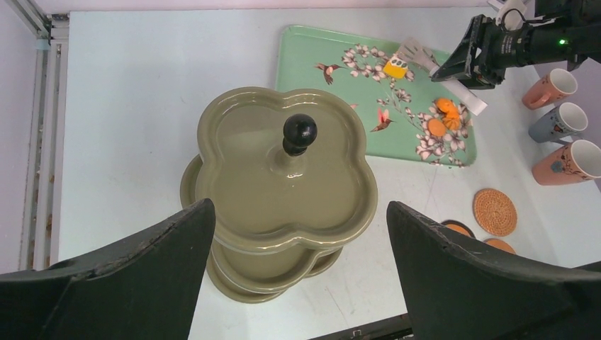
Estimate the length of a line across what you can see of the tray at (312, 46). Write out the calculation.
True span ≈ 45.0 cm
Edges: (276, 79), (469, 113)
Span in pixels = √((469 − 276)² + (113 − 79)²) = 196 px
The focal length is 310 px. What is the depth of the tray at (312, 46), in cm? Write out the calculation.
Distance from the camera = focal length × true span ÷ span in pixels = 310 × 45.0 ÷ 196 = 71.2 cm
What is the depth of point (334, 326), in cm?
50.9
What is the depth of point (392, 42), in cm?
74.3
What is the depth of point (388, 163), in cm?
63.1
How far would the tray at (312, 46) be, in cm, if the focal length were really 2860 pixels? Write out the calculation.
Distance from the camera = focal length × true span ÷ span in pixels = 2860 × 45.0 ÷ 196 = 656.6 cm
